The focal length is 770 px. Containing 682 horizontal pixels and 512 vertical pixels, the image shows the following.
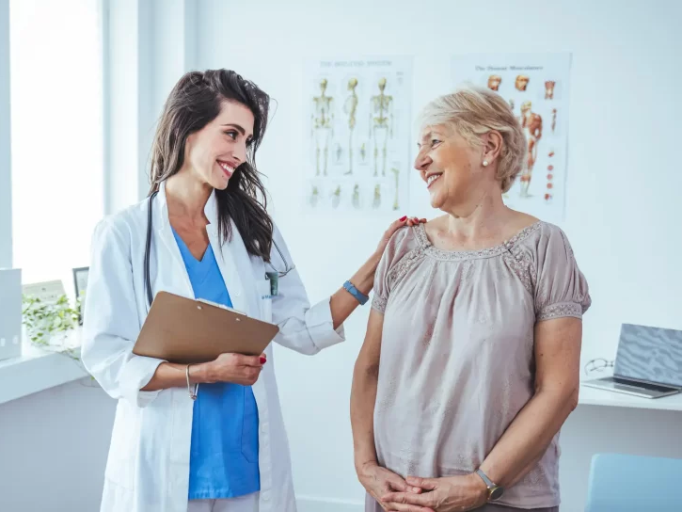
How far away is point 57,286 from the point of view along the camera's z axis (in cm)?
285

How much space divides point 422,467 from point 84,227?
219 cm

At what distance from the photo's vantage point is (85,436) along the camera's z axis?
9.57ft

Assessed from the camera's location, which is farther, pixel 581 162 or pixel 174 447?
pixel 581 162

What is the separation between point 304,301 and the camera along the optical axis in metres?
2.04

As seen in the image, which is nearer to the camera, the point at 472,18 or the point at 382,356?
the point at 382,356

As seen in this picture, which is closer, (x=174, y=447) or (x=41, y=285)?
(x=174, y=447)

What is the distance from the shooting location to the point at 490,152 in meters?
1.47

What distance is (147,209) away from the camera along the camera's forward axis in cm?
176

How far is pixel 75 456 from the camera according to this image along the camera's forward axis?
9.38ft

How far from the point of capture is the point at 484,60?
122 inches

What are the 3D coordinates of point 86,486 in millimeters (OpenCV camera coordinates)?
(-978, 882, 2928)

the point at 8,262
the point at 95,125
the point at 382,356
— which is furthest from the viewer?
the point at 95,125

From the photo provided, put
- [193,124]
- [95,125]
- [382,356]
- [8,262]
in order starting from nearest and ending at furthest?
[382,356]
[193,124]
[8,262]
[95,125]

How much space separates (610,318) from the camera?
3.02 m

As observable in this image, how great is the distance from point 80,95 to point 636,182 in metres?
2.23

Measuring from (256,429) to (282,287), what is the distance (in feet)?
1.36

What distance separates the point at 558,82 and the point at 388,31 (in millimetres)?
716

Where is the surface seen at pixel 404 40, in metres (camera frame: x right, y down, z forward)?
(0.26, -0.88, 3.18)

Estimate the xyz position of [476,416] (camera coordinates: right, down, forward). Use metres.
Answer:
(0.24, 0.29, 1.38)

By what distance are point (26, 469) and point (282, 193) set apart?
1502 mm

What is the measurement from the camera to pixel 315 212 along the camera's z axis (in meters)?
3.33

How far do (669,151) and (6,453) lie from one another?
259 centimetres
